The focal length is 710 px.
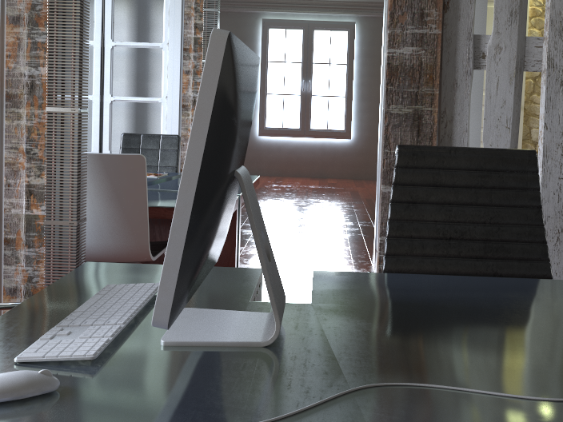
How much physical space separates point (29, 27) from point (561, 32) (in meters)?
1.82

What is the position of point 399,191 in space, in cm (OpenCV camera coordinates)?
(35, -6, 207)

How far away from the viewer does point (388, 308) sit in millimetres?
1385

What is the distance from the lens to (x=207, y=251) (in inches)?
42.6

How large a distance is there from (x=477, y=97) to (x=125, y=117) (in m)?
3.97

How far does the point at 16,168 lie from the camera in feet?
8.30

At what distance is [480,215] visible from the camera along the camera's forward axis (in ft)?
6.72

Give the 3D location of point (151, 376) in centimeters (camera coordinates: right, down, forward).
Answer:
(-18, 23, 102)

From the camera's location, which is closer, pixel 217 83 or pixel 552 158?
pixel 217 83

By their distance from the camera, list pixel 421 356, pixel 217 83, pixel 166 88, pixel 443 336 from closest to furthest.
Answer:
1. pixel 217 83
2. pixel 421 356
3. pixel 443 336
4. pixel 166 88

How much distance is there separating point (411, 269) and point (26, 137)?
4.66ft

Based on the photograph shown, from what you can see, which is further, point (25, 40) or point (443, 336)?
point (25, 40)

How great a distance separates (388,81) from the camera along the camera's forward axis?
2.32 m

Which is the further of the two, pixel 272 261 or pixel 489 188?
pixel 489 188

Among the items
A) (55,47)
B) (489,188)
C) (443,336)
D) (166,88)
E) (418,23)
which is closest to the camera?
(443,336)

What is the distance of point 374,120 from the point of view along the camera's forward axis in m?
12.0

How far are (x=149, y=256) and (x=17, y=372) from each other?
211 centimetres

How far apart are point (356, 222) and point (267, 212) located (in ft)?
3.45

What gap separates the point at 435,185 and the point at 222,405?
1.29m

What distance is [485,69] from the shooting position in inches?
92.8

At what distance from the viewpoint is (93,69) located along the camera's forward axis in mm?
5605

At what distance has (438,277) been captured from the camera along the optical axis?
1.66 metres

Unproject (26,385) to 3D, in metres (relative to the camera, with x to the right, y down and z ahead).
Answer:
(-0.32, 0.22, 0.92)
